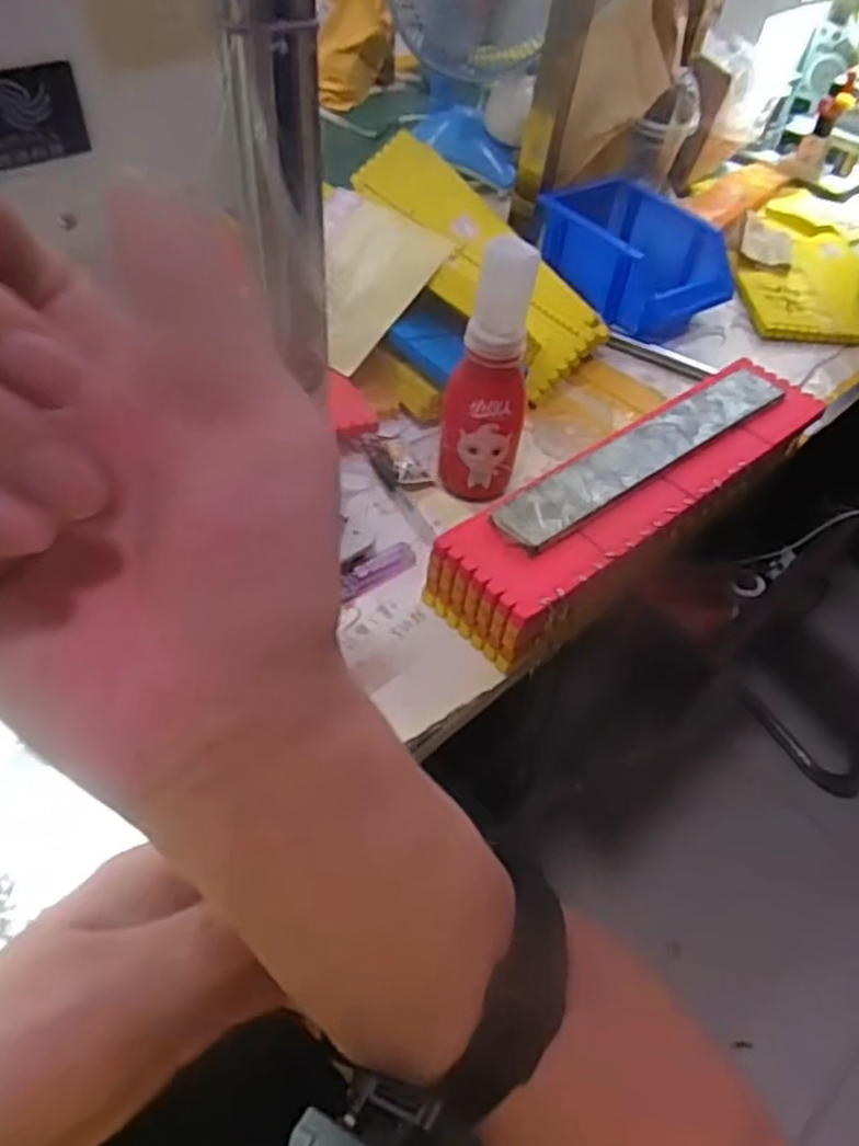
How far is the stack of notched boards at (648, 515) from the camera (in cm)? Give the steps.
Endpoints: (443, 619), (819, 399)
True size ≈ 31.0 cm
Size in the image = √((819 − 443)² + (619 − 399)²) = 436 px
Focal length ≈ 770 px
Distance = focal length × true size ÷ size in the image = 770 × 31.0 ÷ 436 = 54.7 cm
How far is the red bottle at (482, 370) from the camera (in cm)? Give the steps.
Endpoints: (509, 235), (470, 502)
True size ≈ 18.9 cm
Size in the image = √((509 − 470)² + (502 − 235)²) = 270 px
Distance = focal length × true size ÷ size in the image = 770 × 18.9 ÷ 270 = 53.9 cm
